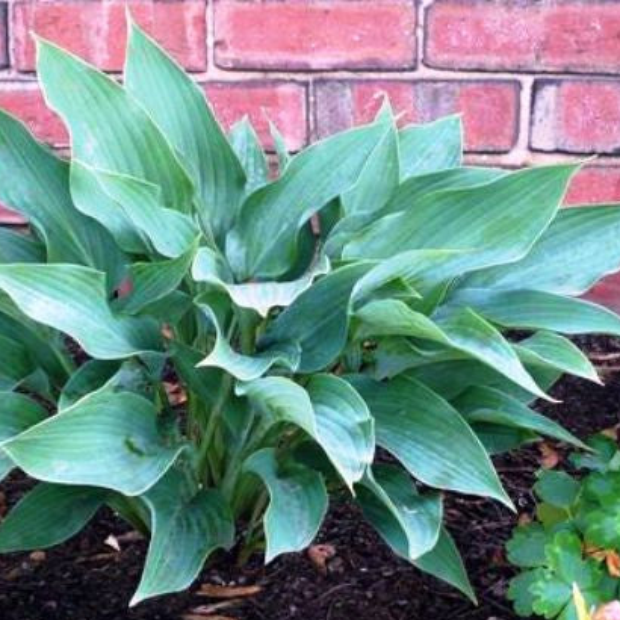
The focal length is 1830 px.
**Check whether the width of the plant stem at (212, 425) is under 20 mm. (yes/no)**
yes

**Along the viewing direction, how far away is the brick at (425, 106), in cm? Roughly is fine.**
approximately 194 cm

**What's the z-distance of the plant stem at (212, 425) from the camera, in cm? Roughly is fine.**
approximately 151 cm

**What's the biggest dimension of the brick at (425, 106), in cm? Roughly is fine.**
approximately 22 cm

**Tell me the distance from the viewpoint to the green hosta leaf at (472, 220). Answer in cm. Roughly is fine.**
approximately 144 cm

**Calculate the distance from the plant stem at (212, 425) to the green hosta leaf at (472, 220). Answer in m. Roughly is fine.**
approximately 0.27 m

